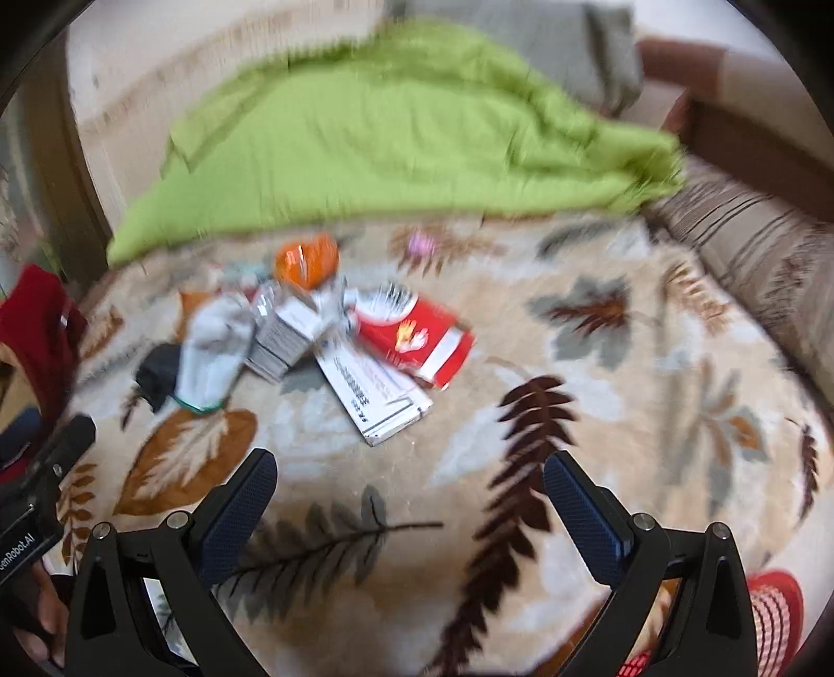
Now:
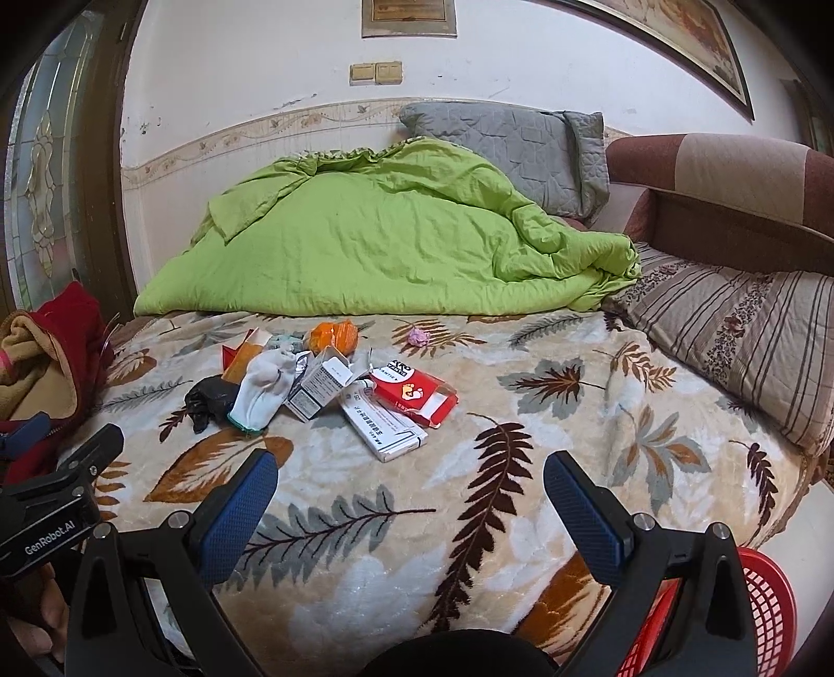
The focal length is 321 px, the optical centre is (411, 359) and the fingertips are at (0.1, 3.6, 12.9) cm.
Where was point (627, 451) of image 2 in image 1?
[689, 426]
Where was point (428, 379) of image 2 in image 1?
[431, 314]
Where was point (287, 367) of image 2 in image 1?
[239, 319]
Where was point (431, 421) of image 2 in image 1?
[435, 381]
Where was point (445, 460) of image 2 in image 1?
[456, 441]
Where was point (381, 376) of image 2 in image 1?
[369, 313]
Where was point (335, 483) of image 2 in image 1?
[309, 481]
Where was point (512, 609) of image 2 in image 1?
[533, 652]
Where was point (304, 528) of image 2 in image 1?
[275, 551]
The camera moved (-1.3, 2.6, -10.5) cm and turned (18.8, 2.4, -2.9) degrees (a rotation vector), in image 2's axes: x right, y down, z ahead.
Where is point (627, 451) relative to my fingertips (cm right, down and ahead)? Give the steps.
In image 1: (689, 426)
Lens distortion: significant, but it mostly cancels in the depth
Without the rotation = (689, 426) rotated by (-18.8, -2.4, 2.9) degrees = (696, 560)
Parallax in y = 560 - 451 = 109 px
Pixels from centre = 560 - 359 = 201 px
Depth = (focal length · move down - pixels from centre · move ahead) / parallax = (321 · 2.6 - 201 · (-10.5)) / 109 = (834.6 - (-2110.5)) / 109 = 2945.1 / 109 = 27.0 cm
Right of the camera ≈ 22.6 cm
Down from the camera ≈ 9.6 cm
Offset = (right, down, depth) - fingertips = (22.6, 9.6, 27.0) - (0.1, 3.6, 12.9) = (22.5, 6.0, 14.1) cm
Would closing now pinch that exact spot? no
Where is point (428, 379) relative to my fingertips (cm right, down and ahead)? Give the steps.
In image 1: (431, 314)
Lens distortion: small
Without the rotation = (431, 314) rotated by (-18.8, -2.4, 2.9) degrees = (417, 421)
Parallax in y = 421 - 379 = 42 px
Pixels from centre = 421 - 359 = 62 px
Depth = (focal length · move down - pixels from centre · move ahead) / parallax = (321 · 2.6 - 62 · (-10.5)) / 42 = (834.6 - (-651)) / 42 = 1485.6 / 42 = 35.4 cm
Right of the camera = (x - centre x) · depth / focal length = (428 - 411) · 35.4 / 321 = 1.9 cm
Down from the camera = (y - centre y) · depth / focal length = (379 - 359) · 35.4 / 321 = 2.2 cm
Offset = (right, down, depth) - fingertips = (1.9, 2.2, 35.4) - (0.1, 3.6, 12.9) = (1.8, -1.4, 22.5) cm
Would closing now pinch that exact spot? no
